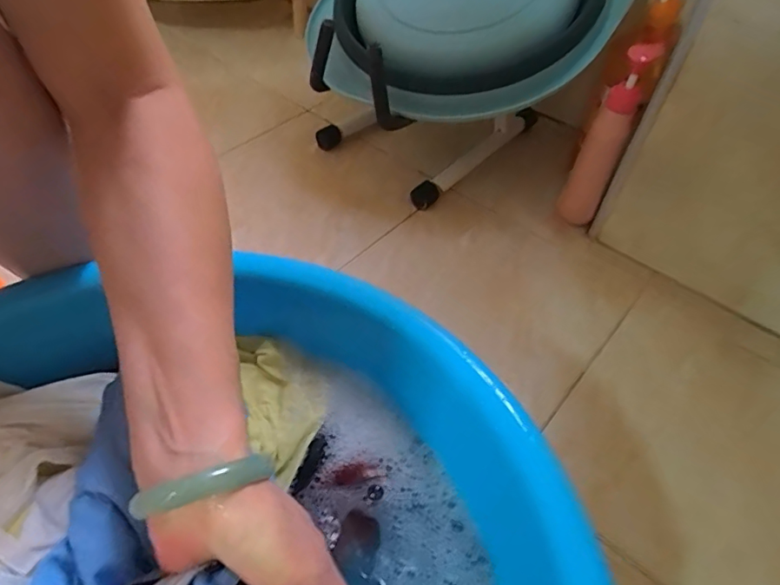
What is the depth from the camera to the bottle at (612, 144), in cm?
63.3
